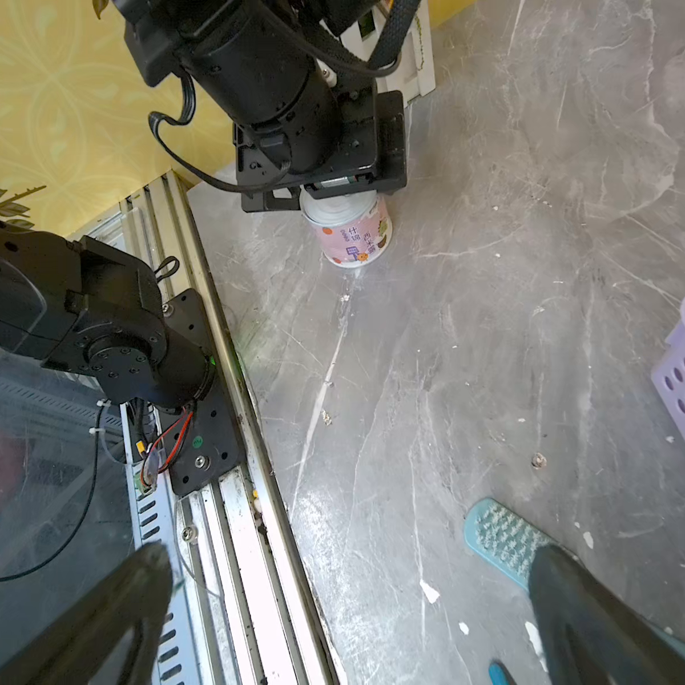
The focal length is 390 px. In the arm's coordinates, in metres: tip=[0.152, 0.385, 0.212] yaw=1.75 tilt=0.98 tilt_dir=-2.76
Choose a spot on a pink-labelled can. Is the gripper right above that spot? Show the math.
Pink-labelled can: pixel (351, 224)
Going straight down, the gripper lands at: (427, 563)
Offset right in the picture ≈ -0.034 m
Offset up in the picture ≈ 0.242 m
Picture right, in the arm's axes = (cos(yaw), sin(yaw)) = (cos(1.75), sin(1.75)) = (-0.178, 0.984)
Picture up, in the arm's axes = (-sin(yaw), cos(yaw)) = (-0.984, -0.178)
Move = offset right * picture right + offset up * picture up = -0.034 * (-0.178, 0.984) + 0.242 * (-0.984, -0.178) = (-0.232, -0.077) m
Target = tip + move = (0.152, 0.385) + (-0.232, -0.077) = (-0.080, 0.308) m
Length of the move = sqrt((-0.232)^2 + (-0.077)^2) = 0.244 m
Lined up (within 0.02 m)? 0.244 >= 0.02, so no
